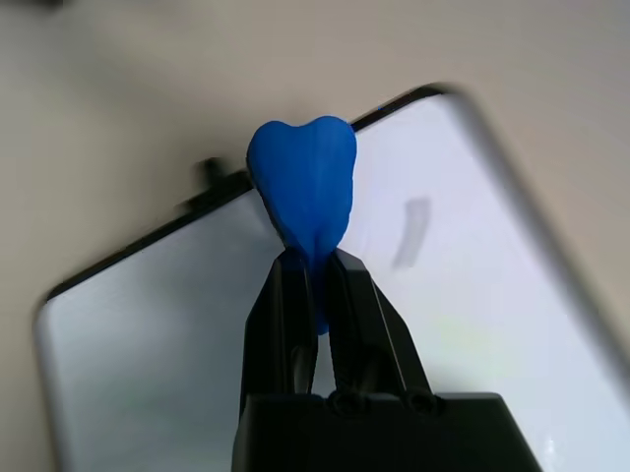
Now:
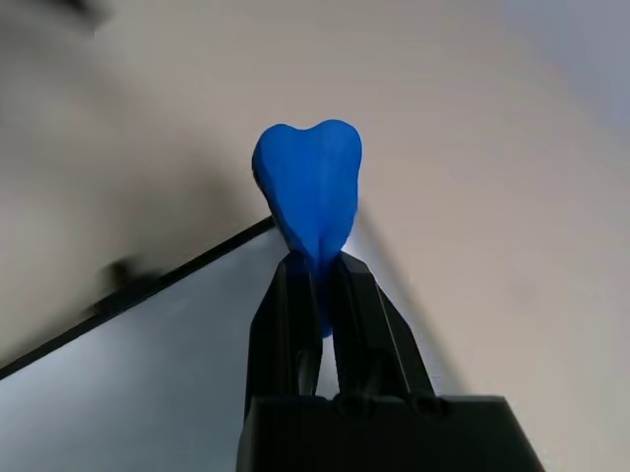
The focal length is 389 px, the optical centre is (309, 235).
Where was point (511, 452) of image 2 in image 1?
on the gripper
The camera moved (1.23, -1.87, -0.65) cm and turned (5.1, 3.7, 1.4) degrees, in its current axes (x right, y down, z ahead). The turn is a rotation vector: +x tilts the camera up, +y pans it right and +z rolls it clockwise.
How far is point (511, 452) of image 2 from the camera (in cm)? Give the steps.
Same point in image 1: it moves with the camera, so can't triangulate
Estimated depth ≈ 6.5 cm
